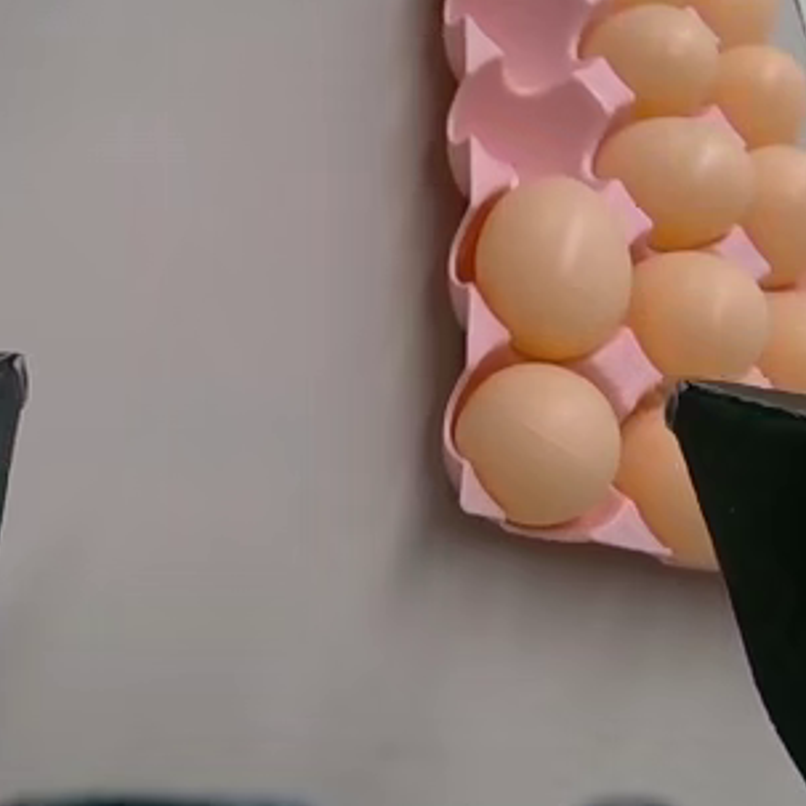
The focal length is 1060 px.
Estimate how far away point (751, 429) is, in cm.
8.7
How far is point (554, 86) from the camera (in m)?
0.302
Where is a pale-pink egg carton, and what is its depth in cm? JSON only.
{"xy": [536, 110], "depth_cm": 30.2}
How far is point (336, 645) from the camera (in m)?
0.225
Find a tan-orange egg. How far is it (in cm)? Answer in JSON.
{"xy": [536, 429], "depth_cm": 23.4}
